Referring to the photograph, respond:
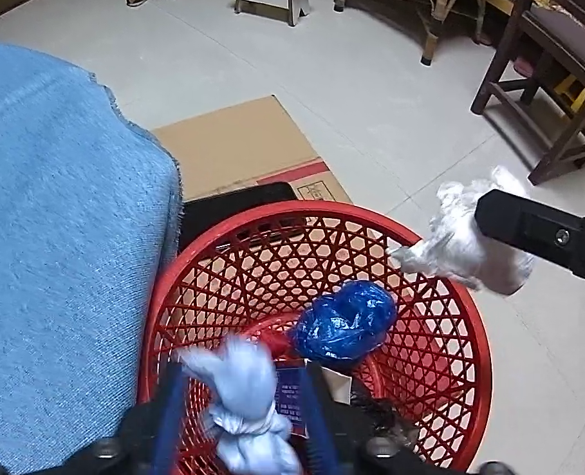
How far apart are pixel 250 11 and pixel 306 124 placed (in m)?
0.773

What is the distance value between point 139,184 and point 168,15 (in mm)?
1655

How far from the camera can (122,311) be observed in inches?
7.50

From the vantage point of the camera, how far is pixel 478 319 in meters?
0.260

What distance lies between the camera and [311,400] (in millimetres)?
104

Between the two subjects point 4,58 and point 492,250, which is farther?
point 4,58

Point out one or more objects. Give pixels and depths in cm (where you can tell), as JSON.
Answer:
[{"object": "blue bag ball", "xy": [347, 320], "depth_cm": 30.1}, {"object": "dark chair", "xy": [575, 43]}, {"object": "pale blue wad", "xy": [250, 410]}]

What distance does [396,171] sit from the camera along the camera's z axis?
109.0cm

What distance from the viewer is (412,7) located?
1712mm

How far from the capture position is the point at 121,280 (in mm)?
199

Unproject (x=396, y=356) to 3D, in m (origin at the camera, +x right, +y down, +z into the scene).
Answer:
(0.096, 0.105, 0.338)

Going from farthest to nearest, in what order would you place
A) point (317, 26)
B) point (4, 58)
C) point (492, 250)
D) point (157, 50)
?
1. point (317, 26)
2. point (157, 50)
3. point (4, 58)
4. point (492, 250)

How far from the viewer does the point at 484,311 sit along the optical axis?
844 mm

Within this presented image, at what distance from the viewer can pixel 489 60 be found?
1.524 m

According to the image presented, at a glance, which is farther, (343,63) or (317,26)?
(317,26)

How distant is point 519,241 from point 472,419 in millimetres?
159

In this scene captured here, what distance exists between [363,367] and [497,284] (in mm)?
238

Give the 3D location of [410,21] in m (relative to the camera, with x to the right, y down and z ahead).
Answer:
(0.583, -1.021, 1.615)
